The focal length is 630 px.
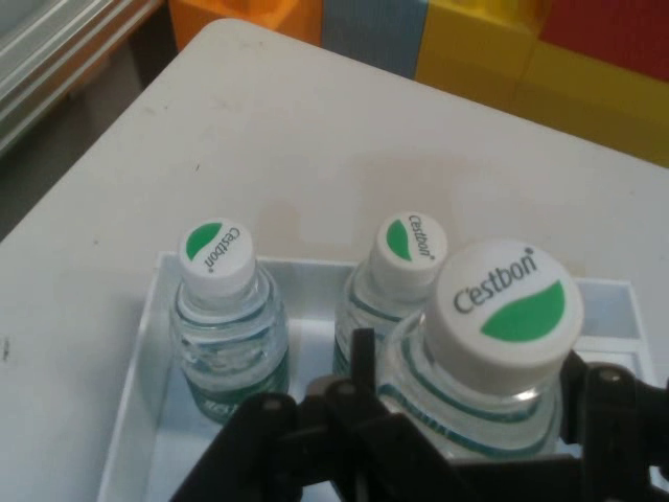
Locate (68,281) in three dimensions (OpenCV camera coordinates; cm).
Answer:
(-19.4, 2.3, 46.3)

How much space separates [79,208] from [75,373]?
0.140m

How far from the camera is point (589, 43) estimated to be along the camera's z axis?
0.768 m

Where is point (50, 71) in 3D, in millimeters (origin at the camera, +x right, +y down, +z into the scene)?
(-279, -176, 626)

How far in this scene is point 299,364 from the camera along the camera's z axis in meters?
0.437

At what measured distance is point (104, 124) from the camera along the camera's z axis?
89.5 centimetres

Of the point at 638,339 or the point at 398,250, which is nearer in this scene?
the point at 398,250

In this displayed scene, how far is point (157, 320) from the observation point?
38.2cm

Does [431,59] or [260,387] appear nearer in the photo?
[260,387]

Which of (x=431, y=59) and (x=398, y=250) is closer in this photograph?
(x=398, y=250)

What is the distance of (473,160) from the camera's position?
1.830ft

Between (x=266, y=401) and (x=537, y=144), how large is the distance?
0.501 meters

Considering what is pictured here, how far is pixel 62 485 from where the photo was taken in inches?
15.20

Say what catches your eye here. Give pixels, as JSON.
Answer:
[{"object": "water bottle", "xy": [491, 345]}]

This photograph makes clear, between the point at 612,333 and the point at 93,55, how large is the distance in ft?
1.873

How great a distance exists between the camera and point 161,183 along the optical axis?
51.9 cm

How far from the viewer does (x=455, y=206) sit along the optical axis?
0.528 metres

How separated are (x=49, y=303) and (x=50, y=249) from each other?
0.154 feet
